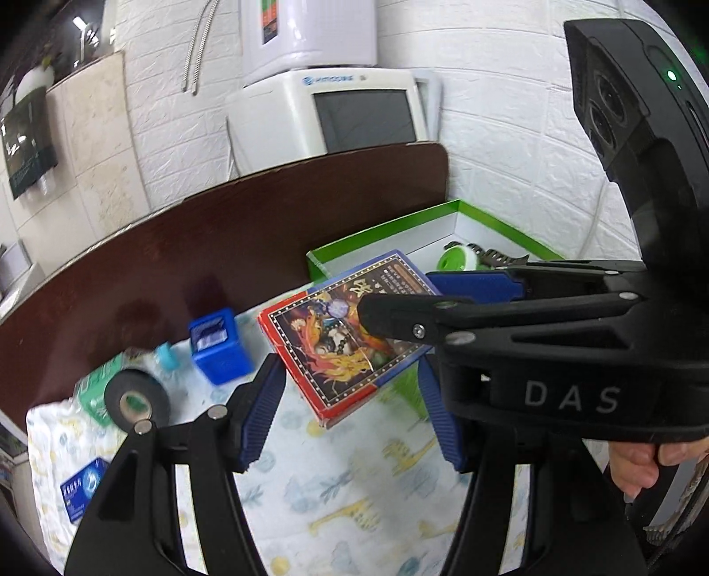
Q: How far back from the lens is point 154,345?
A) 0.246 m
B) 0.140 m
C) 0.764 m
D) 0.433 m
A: A) 0.246 m
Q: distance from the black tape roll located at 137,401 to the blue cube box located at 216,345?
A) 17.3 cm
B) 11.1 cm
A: B) 11.1 cm
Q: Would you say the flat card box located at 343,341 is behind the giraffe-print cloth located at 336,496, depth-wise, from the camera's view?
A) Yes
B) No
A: B) No
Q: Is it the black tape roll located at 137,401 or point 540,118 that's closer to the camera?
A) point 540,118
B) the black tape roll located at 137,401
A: B) the black tape roll located at 137,401
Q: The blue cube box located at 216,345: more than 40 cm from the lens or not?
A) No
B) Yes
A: A) No
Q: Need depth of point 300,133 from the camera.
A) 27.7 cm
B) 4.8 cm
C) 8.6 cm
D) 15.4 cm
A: A) 27.7 cm
